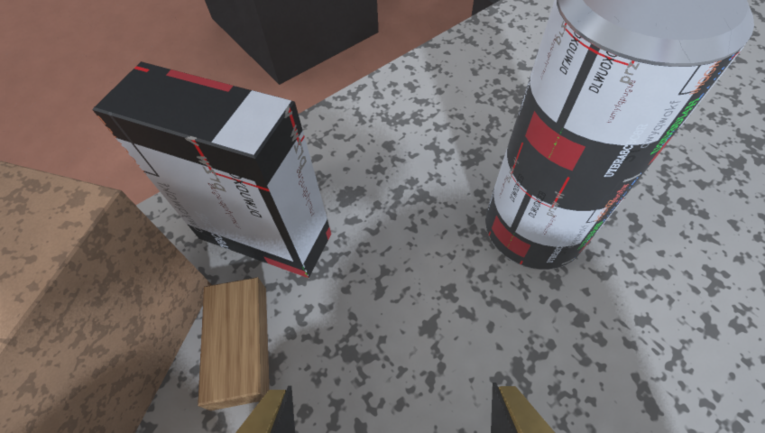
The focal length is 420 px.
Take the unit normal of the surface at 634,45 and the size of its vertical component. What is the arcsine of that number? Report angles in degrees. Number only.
45
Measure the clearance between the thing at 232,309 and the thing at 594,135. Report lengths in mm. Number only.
120
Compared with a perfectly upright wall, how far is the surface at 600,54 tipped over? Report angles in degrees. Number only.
1
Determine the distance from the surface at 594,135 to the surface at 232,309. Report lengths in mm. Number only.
166
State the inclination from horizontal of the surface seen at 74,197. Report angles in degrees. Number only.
0
